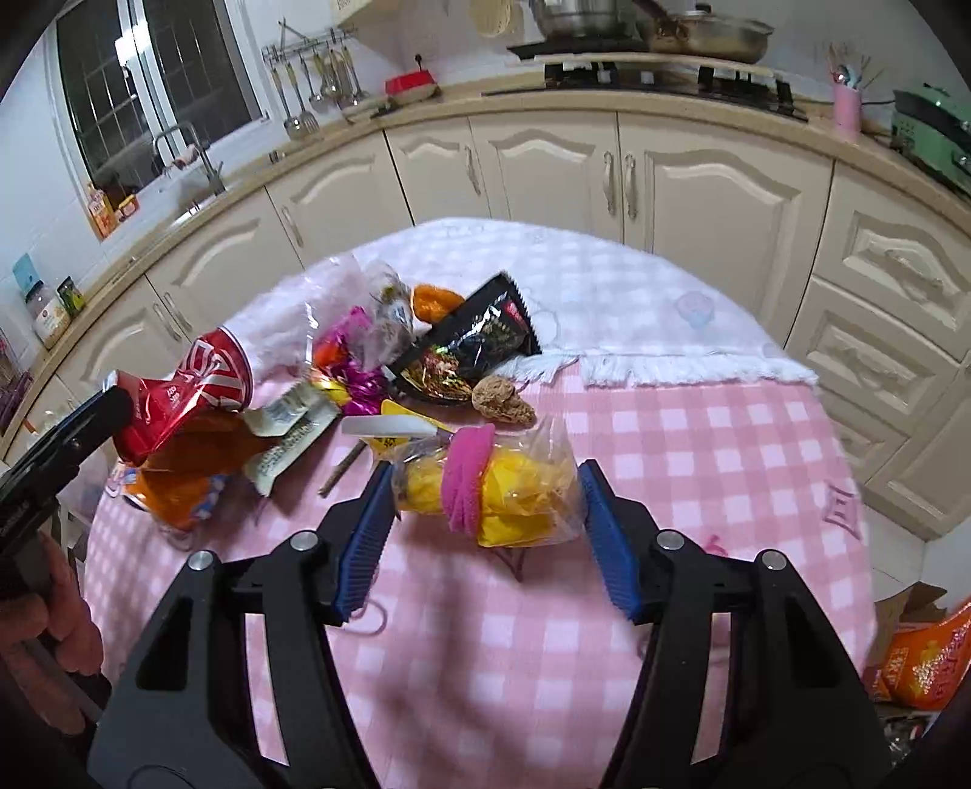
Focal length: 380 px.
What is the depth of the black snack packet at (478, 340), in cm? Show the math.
Real size: about 8.4 cm
Endpoints: (402, 394), (525, 308)
Size in the image = sqrt((525 - 402)^2 + (394 - 308)^2) = 150 px
Distance = focal length * real size / size in the image = 380 * 8.4 / 150 = 21.3 cm
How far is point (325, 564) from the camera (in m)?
0.070
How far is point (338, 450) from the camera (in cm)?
19.5
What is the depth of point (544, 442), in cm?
11.5
